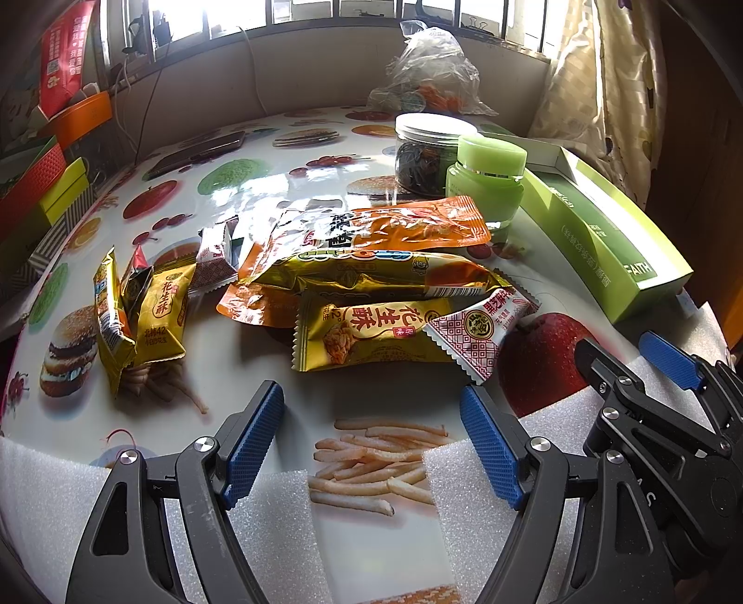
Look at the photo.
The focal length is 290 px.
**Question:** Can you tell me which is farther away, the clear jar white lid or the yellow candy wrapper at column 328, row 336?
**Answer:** clear jar white lid

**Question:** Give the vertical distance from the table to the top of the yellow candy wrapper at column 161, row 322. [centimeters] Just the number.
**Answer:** 2.1

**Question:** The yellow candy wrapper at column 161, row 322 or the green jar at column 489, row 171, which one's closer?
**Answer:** yellow candy wrapper

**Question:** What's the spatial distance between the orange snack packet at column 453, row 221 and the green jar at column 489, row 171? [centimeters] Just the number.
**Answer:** 4.9

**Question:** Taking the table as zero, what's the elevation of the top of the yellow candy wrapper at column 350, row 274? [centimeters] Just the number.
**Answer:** 3.1

